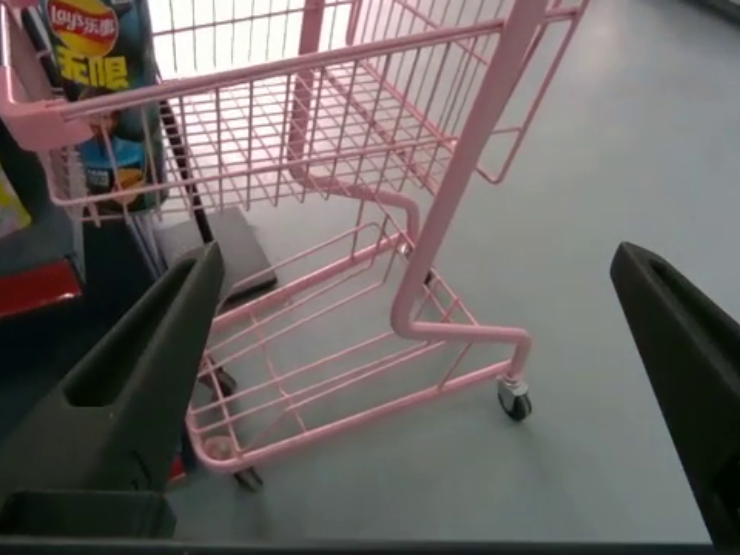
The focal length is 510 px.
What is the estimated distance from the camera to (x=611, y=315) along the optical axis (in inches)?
46.70

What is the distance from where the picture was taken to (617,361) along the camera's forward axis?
1.103 m

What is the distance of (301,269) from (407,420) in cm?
47.8

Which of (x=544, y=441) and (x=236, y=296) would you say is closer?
(x=544, y=441)

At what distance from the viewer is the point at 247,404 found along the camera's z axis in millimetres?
982

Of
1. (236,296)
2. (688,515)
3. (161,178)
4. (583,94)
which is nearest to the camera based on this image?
(161,178)

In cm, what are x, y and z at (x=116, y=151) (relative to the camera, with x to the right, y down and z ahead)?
(-19.4, -9.6, 39.5)

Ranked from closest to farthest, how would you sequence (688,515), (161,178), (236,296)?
(161,178) → (688,515) → (236,296)

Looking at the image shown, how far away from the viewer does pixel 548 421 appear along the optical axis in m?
1.004

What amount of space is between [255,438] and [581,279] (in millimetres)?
852

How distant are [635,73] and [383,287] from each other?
1.536m

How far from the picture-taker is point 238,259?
127.9cm

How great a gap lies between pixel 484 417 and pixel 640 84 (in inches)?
62.83

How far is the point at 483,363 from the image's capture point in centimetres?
109.4

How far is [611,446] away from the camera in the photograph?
0.973 m

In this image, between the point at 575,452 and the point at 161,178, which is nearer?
the point at 161,178

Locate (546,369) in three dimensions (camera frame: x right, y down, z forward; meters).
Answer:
(0.377, 0.196, 1.085)

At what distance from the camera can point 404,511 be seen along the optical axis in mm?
879

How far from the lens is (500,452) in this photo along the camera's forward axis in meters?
0.958

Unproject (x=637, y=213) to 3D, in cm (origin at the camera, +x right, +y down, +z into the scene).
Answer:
(75.8, -18.1, 143.7)

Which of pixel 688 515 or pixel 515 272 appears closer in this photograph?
pixel 688 515

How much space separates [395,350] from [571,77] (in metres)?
1.437

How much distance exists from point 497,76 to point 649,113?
1.672 meters
